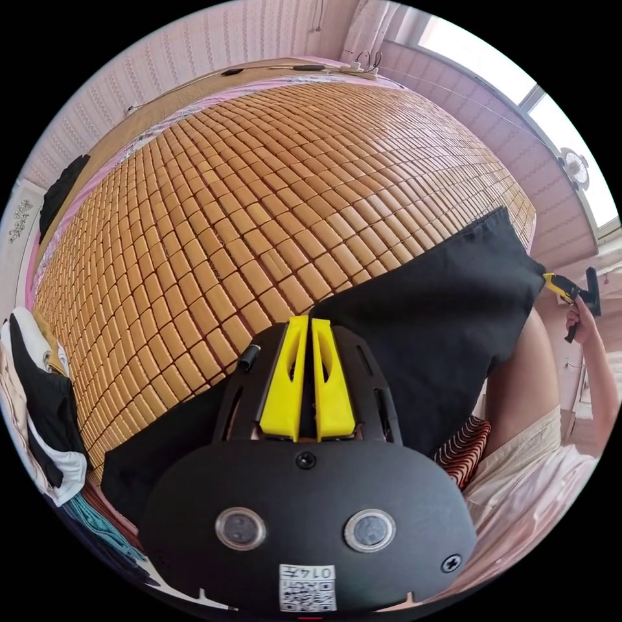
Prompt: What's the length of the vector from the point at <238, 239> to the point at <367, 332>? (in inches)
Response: 7.2

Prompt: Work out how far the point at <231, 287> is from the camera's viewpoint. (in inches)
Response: 7.4

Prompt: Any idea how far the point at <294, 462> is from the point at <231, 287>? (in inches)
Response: 7.2

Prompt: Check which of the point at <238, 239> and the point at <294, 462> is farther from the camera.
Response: point at <238, 239>

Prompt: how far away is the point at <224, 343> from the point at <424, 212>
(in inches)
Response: 13.2

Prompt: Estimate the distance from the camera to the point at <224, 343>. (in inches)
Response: 7.0

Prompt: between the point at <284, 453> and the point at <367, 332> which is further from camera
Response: point at <367, 332>

